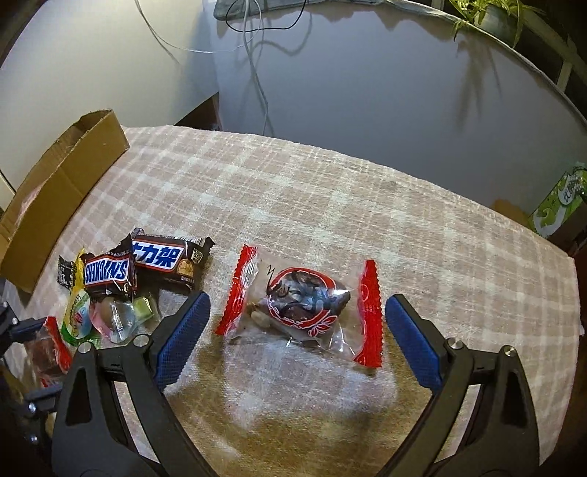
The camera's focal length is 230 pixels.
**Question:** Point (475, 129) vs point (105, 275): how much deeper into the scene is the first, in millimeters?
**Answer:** 290 mm.

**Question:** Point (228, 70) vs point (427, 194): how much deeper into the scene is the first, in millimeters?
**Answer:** 360 mm.

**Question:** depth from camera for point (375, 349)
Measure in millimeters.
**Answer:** 94 mm.

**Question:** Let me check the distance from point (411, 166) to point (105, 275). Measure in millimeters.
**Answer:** 703 mm.

